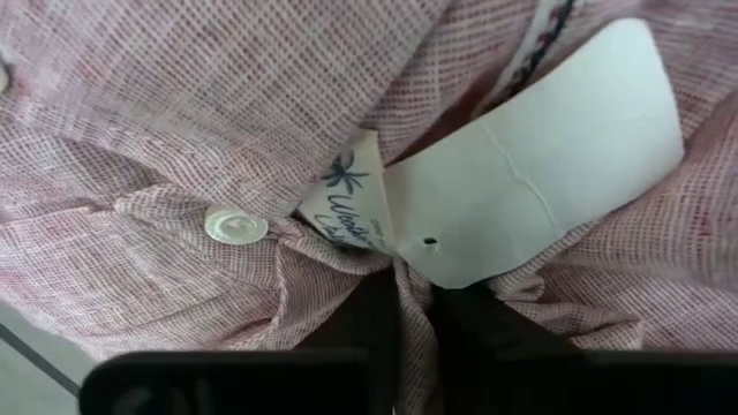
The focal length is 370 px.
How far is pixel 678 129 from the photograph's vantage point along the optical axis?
71 millimetres

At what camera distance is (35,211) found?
0.084 m

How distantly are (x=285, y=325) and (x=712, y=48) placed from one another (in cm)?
10.4

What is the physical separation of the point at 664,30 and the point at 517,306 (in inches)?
2.40

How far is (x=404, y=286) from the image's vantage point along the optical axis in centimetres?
8.1

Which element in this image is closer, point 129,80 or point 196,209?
point 129,80

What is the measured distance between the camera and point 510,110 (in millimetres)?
69

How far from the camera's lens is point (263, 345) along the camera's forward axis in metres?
0.094

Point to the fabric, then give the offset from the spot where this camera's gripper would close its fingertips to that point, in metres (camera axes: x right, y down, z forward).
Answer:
[174,128], offset (-0.047, -0.034, -0.040)

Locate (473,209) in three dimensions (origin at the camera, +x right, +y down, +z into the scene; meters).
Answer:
(0.021, 0.000, 0.078)

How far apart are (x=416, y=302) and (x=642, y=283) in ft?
0.171

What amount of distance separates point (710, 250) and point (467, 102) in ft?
0.189

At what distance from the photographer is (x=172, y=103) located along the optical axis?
6.5 cm

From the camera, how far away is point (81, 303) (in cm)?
9.5

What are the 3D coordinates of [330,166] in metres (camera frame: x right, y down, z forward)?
(-0.008, -0.009, 0.073)

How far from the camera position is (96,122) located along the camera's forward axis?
69mm

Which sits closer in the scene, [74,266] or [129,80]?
[129,80]

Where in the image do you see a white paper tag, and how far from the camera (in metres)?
[542, 163], 0.072 metres
